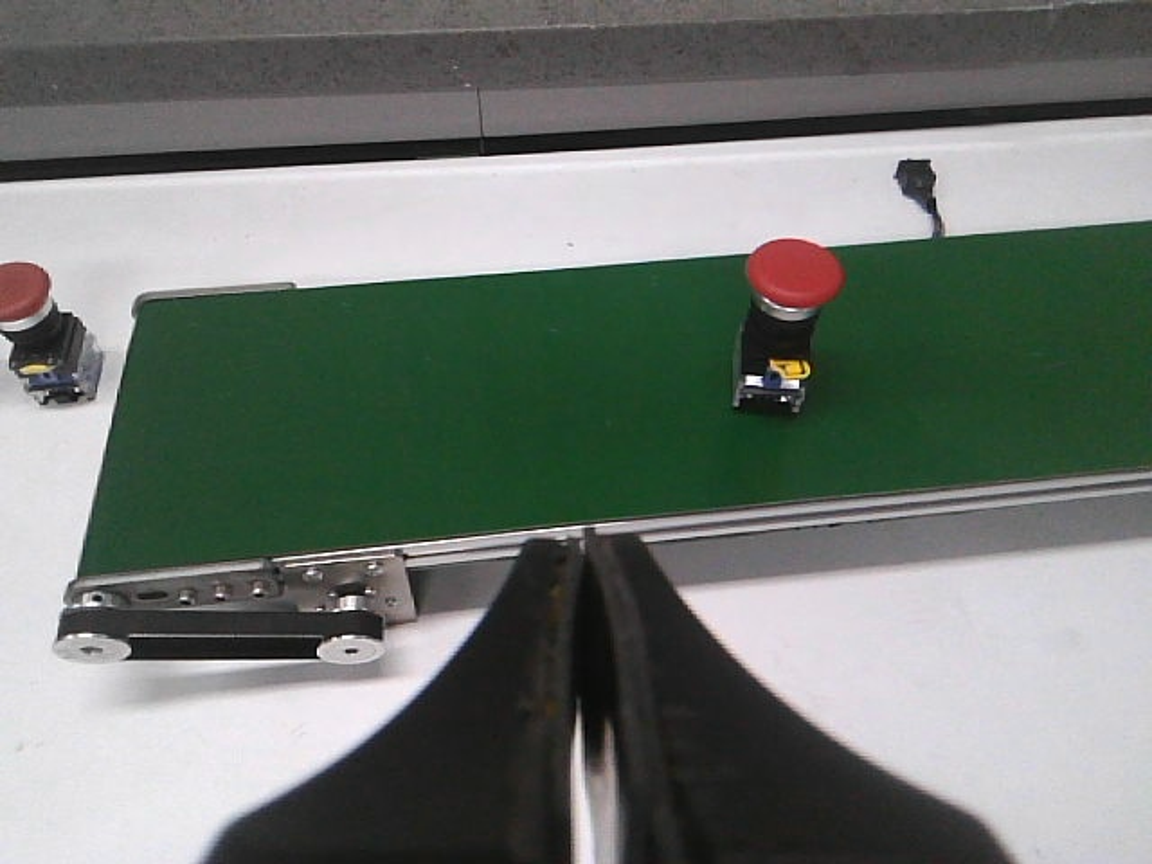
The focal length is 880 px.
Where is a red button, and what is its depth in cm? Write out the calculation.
Position in the image: (794, 274)
Edges: (747, 272), (843, 272)
Size in the image = 843 - 747 = 96 px
True size ≈ 3.8 cm
Depth = focal length × true size / size in the image = 880 × 3.8 / 96 = 34.8 cm
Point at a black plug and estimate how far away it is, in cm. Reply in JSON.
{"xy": [913, 171], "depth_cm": 59.3}
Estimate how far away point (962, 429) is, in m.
0.40
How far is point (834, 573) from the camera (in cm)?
43.1
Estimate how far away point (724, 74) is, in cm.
57.7
